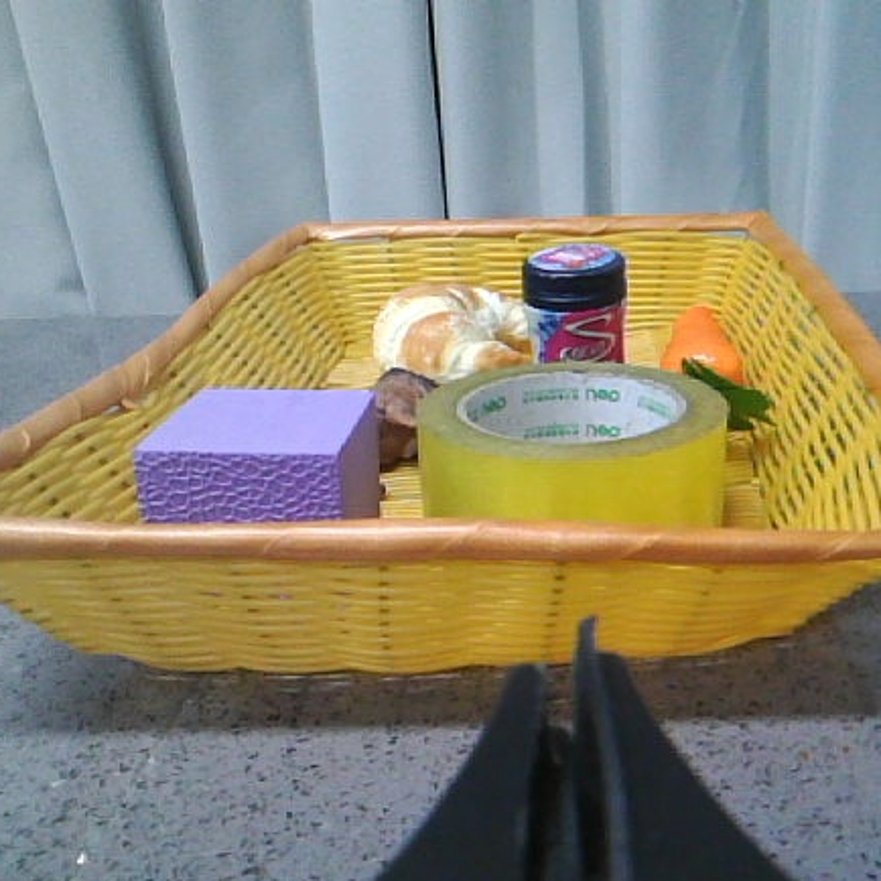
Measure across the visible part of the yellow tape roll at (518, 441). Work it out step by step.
Actual size ≈ 10.2 cm
Edges: (418, 436), (724, 447)
Apparent size = √((724 - 418)² + (447 - 436)²) = 306 px
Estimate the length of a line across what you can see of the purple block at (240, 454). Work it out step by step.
Actual size ≈ 7.4 cm
Edges: (134, 454), (376, 454)
Apparent size = 376 - 134 = 242 px
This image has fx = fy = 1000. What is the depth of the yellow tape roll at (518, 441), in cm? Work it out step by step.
Depth = focal length × actual size / apparent size = 1000 × 10.2 / 306 = 33.3 cm
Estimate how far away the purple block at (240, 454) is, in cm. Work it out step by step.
Depth = focal length × actual size / apparent size = 1000 × 7.4 / 242 = 30.6 cm
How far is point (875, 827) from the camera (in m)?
0.236
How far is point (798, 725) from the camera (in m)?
0.273
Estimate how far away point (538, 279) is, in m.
0.447
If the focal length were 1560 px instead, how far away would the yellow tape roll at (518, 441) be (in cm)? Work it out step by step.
Depth = focal length × actual size / apparent size = 1560 × 10.2 / 306 = 52.0 cm
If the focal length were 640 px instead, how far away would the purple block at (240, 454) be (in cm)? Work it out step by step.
Depth = focal length × actual size / apparent size = 640 × 7.4 / 242 = 19.6 cm
